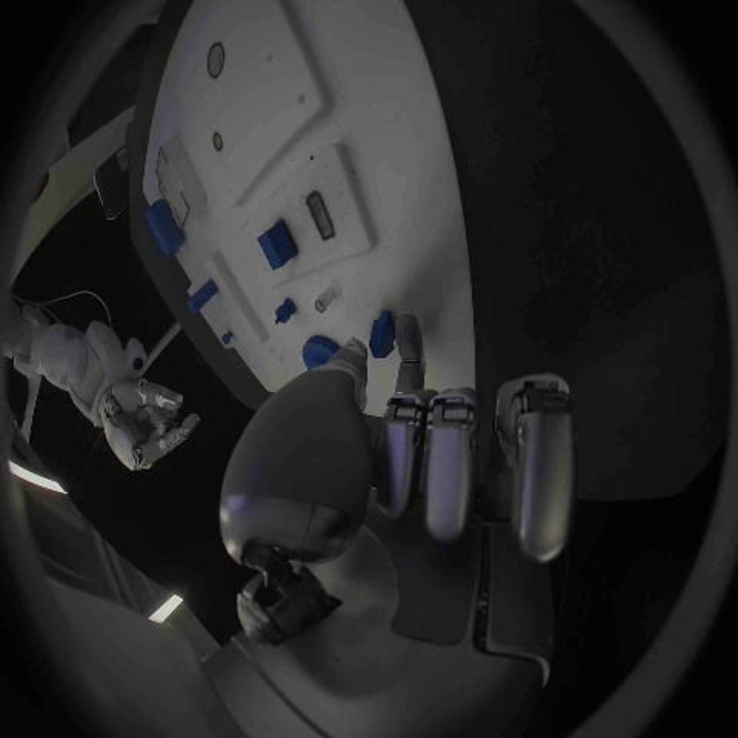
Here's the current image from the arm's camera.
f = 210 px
Input: how far is it point (362, 206) to point (422, 303)
Answer in centimeters.
Output: 6.1
Input: In this picture, how far from the camera is point (246, 246)? Answer in centimeters.
Output: 15.0
Input: distance from camera to point (362, 206)? Answer in centimeters.
Output: 10.2
